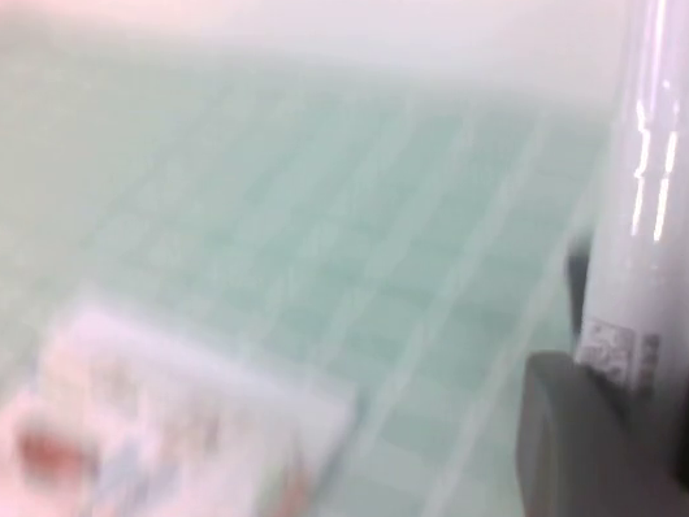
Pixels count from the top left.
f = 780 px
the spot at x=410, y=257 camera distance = 0.48 metres
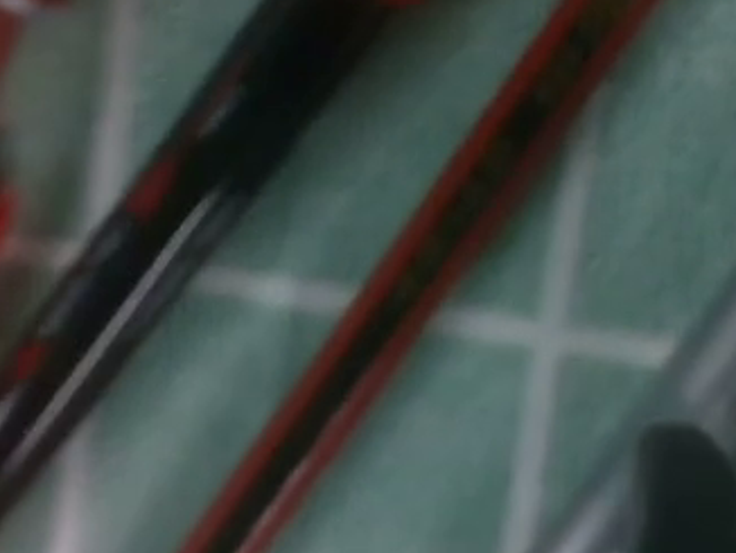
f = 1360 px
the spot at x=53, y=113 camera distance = 0.15 metres
